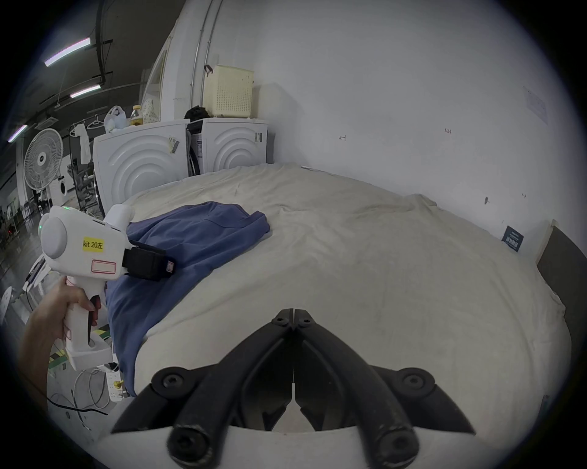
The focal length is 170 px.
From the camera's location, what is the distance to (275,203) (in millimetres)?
503

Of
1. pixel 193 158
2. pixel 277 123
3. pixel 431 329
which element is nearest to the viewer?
pixel 431 329

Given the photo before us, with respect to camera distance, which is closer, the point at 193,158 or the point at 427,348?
the point at 427,348

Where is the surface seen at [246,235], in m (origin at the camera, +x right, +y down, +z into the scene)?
(-0.092, 0.001, 0.332)

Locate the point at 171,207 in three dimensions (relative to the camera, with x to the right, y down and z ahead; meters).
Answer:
(-0.381, -0.086, 0.457)

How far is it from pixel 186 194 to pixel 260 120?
92.3 centimetres

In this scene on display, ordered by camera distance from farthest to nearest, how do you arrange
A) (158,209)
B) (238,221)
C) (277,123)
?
(277,123), (158,209), (238,221)

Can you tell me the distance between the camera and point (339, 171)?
1.117 metres

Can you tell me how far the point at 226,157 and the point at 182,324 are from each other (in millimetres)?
1121

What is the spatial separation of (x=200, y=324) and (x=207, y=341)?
1.02 inches

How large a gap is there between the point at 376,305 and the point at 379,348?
0.069 metres

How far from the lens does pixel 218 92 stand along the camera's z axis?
3.131ft

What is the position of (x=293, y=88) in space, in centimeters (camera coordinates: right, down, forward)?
(0.0, -115.8, 105.3)

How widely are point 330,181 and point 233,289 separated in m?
0.744

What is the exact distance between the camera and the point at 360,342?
0.588ft

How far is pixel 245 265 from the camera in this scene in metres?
0.282

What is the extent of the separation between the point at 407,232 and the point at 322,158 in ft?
3.004

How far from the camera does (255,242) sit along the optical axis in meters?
0.336

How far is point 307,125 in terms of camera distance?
1.129 m

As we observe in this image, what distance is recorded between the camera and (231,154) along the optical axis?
1065 millimetres

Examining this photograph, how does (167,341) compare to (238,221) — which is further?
(238,221)

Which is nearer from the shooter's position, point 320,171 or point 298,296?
point 298,296

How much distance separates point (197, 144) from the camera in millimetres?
886
